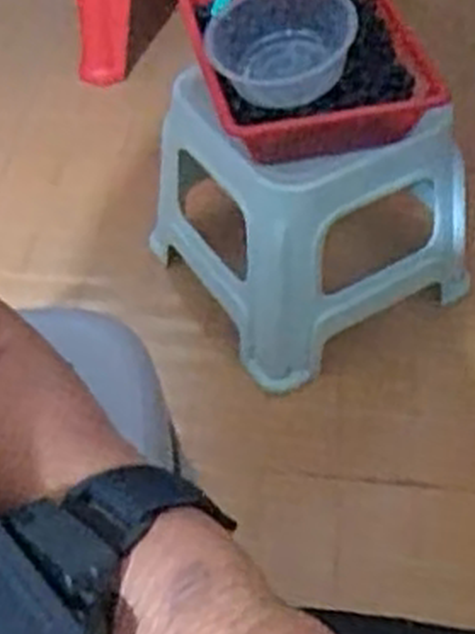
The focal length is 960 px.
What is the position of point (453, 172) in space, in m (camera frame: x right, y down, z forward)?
(0.239, -0.159, 1.057)

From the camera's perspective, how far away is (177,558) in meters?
0.265

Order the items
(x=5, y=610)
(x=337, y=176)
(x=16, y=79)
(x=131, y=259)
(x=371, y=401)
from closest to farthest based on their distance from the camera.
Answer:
(x=5, y=610), (x=337, y=176), (x=371, y=401), (x=131, y=259), (x=16, y=79)

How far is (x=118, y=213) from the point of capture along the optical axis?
134.8cm

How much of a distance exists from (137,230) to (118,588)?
3.514 feet

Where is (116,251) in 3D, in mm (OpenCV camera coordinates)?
(-166, -90, 1318)

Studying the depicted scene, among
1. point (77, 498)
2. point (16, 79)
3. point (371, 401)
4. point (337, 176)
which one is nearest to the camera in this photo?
point (77, 498)

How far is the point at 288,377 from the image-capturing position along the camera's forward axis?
1.082 metres

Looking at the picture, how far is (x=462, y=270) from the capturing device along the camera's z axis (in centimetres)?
115.4

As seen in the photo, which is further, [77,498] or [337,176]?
[337,176]

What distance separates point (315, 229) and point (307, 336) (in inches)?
5.20

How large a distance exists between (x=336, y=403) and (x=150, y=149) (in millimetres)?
477

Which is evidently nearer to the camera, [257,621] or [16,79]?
[257,621]

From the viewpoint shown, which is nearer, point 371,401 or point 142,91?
point 371,401

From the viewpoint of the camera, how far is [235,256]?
3.870ft

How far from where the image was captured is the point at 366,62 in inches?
37.90

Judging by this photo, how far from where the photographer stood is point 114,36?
137.5 cm

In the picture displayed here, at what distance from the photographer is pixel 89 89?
1422 millimetres

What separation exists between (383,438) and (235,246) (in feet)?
0.956

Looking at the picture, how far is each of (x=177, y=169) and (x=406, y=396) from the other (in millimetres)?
364

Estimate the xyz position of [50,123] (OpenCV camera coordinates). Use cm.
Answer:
(-28.9, -29.7, 145.6)

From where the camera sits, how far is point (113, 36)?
137.9 cm

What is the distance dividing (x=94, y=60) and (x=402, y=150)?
0.636 metres
